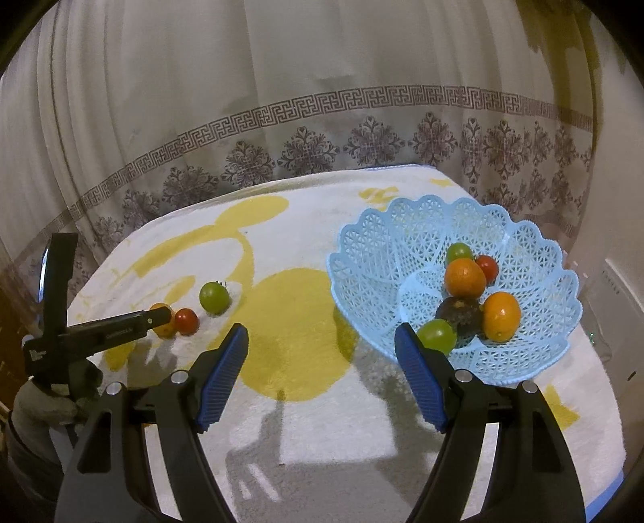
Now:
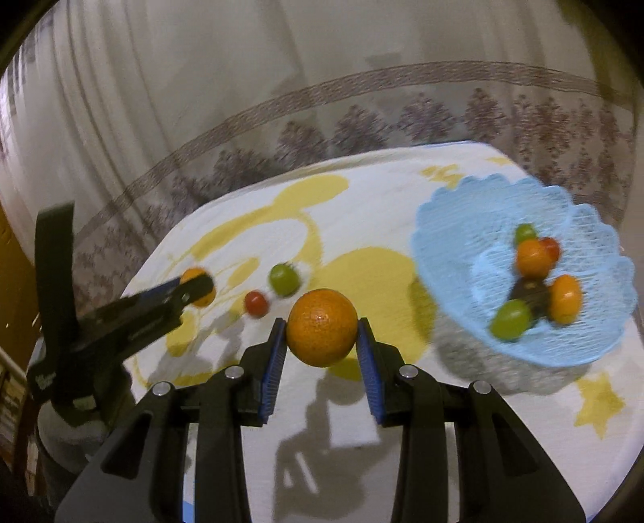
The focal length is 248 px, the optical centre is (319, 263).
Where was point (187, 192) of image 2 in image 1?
[138, 207]
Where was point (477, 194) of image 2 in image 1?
[409, 215]
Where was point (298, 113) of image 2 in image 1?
[247, 133]
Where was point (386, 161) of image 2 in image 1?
[327, 184]
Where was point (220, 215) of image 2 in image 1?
[165, 231]
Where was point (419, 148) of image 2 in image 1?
[362, 171]
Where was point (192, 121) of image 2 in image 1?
[148, 135]
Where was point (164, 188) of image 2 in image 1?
[116, 201]
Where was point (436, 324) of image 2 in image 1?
[357, 343]
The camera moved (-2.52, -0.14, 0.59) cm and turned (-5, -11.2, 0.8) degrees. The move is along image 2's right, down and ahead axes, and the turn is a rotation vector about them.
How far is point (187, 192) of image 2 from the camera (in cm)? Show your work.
Match in image 1: (138, 207)
Lens distortion: too large to triangulate
Depth ≈ 65.1 cm
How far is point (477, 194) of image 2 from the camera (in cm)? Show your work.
Match in image 1: (409, 215)
Lens distortion: too large to triangulate
Depth ≈ 21.5 cm
